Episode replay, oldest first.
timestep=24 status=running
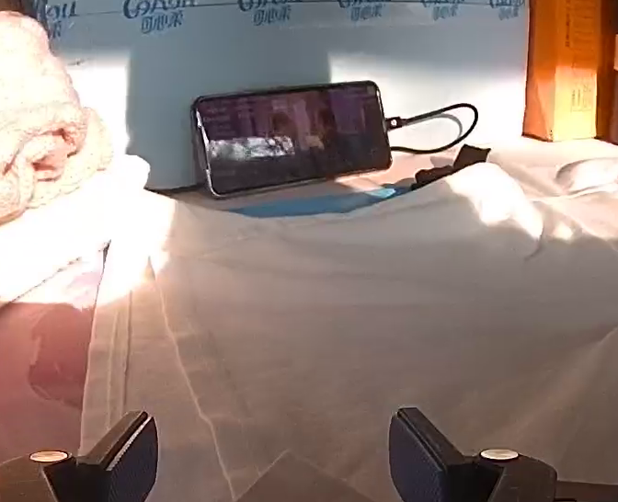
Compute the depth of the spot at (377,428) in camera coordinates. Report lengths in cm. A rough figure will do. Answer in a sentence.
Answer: Seen from the camera, the spot at (377,428) lies at a depth of 23 centimeters.
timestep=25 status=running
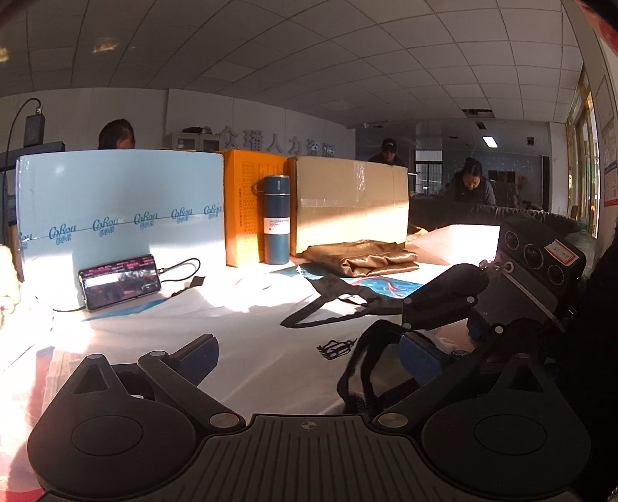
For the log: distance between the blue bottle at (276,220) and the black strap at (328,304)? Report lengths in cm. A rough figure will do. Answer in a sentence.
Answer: The black strap at (328,304) lies at a distance from the blue bottle at (276,220) of about 33 centimeters.
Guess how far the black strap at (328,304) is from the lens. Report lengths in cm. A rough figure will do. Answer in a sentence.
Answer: From where the picture was taken, the black strap at (328,304) is about 45 centimeters away.
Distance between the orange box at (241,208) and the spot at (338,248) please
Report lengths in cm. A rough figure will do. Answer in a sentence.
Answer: The spot at (338,248) lies at a distance from the orange box at (241,208) of about 27 centimeters.
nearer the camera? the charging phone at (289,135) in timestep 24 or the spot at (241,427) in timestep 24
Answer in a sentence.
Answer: Out of the charging phone at (289,135) in timestep 24 and the spot at (241,427) in timestep 24, closest to the camera is the spot at (241,427) in timestep 24.
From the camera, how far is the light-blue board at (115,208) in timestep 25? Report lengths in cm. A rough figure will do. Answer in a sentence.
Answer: The z-distance from the camera to the light-blue board at (115,208) in timestep 25 is 43 centimeters.
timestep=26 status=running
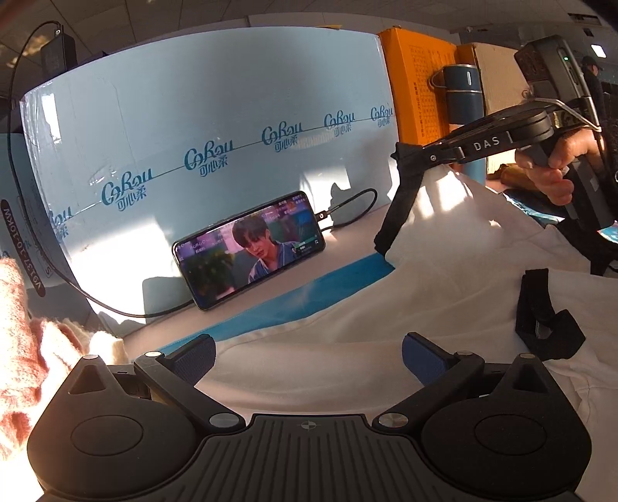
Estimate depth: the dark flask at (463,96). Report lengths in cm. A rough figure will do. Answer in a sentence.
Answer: The dark flask at (463,96) appears at a camera distance of 36 centimeters.
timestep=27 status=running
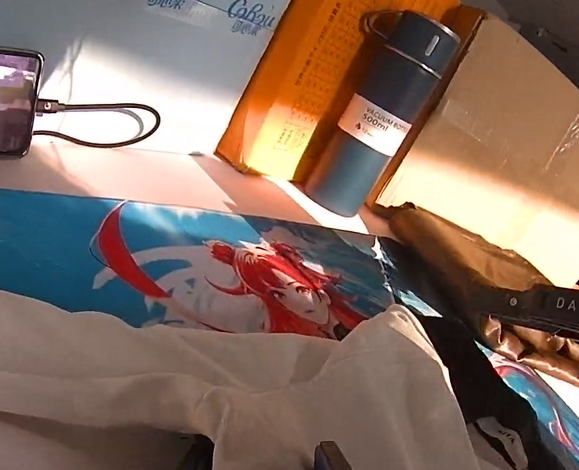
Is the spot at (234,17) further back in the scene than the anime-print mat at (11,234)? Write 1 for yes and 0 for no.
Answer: 1
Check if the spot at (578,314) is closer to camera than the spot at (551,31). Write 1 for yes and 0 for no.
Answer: 1
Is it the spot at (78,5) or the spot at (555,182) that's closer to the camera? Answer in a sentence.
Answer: Of the spot at (78,5) and the spot at (555,182), the camera is closer to the spot at (78,5).
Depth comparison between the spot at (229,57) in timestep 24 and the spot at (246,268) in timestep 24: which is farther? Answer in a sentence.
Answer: Comparing how far the spot at (229,57) in timestep 24 and the spot at (246,268) in timestep 24 are from the camera, the farther is the spot at (229,57) in timestep 24.
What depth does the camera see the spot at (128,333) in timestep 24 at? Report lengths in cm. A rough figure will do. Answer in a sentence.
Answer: The camera is separated from the spot at (128,333) in timestep 24 by 30 centimeters.
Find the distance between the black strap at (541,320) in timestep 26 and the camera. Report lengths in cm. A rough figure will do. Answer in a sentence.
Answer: Seen from the camera, the black strap at (541,320) in timestep 26 lies at a depth of 15 centimeters.
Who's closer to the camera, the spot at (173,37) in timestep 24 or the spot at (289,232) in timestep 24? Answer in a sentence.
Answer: Weighing the spot at (173,37) in timestep 24 against the spot at (289,232) in timestep 24 for camera distance, the nearer is the spot at (289,232) in timestep 24.
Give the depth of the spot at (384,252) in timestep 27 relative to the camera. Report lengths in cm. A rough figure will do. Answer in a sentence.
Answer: The spot at (384,252) in timestep 27 lies at roughly 48 centimeters from the camera.
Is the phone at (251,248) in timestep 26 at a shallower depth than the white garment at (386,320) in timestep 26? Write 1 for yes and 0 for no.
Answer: 0
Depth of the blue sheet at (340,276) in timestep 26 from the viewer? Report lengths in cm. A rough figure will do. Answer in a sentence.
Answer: The camera is separated from the blue sheet at (340,276) in timestep 26 by 29 centimeters.
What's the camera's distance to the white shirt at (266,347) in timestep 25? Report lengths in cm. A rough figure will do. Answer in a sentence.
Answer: The white shirt at (266,347) in timestep 25 appears at a camera distance of 31 centimeters.
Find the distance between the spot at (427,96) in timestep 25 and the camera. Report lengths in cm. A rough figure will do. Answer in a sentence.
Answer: The spot at (427,96) in timestep 25 appears at a camera distance of 382 centimeters.
